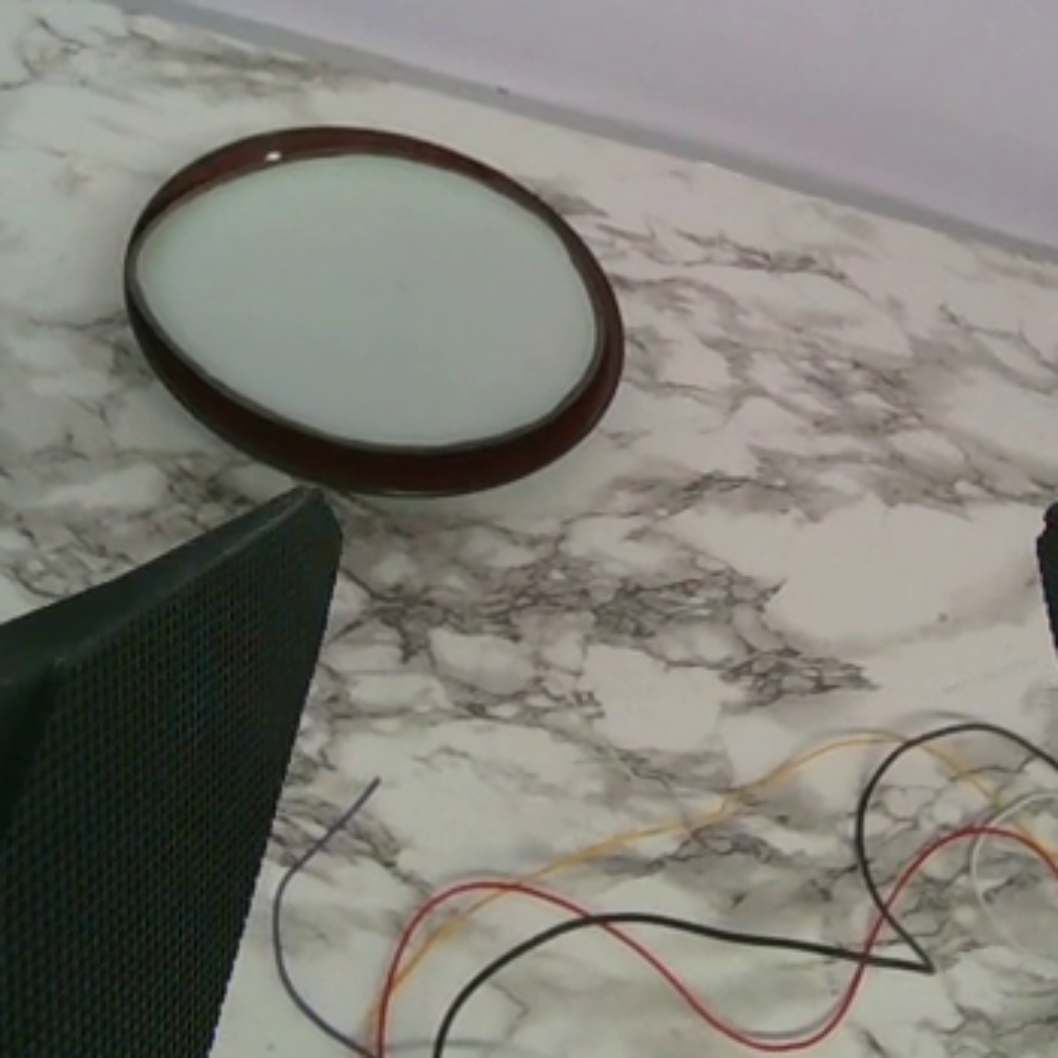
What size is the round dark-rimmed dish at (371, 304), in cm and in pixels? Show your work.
Real span ≈ 20.1 cm
Edges: (128, 312), (619, 312)
Apparent span = 619 - 128 = 491 px
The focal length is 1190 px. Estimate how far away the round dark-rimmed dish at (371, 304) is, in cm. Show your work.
Distance = focal length · real span / apparent span = 1190 · 20.1 / 491 = 48.7 cm
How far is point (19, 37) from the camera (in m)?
0.544
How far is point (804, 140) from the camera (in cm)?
73.5
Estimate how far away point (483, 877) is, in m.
0.382
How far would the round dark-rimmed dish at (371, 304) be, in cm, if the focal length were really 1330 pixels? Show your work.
Distance = focal length · real span / apparent span = 1330 · 20.1 / 491 = 54.4 cm
